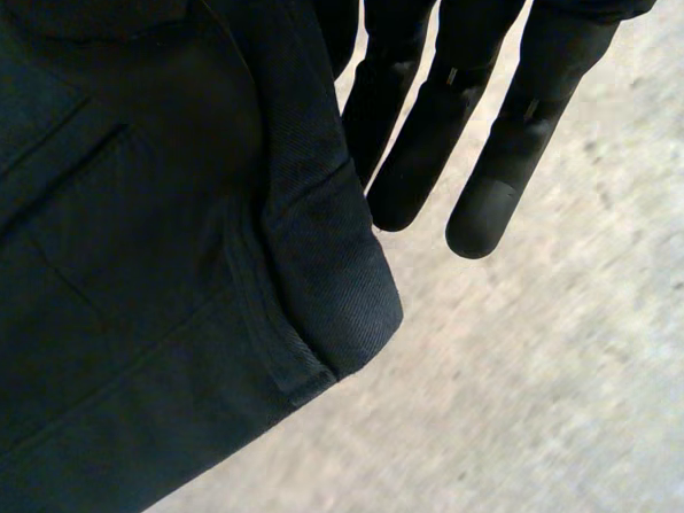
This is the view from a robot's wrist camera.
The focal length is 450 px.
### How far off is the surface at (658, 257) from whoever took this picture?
675 mm

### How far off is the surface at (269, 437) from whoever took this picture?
573 mm

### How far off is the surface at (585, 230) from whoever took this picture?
657 mm

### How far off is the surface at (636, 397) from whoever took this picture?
661 mm

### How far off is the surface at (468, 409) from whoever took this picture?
617 mm

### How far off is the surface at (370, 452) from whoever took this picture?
593 mm

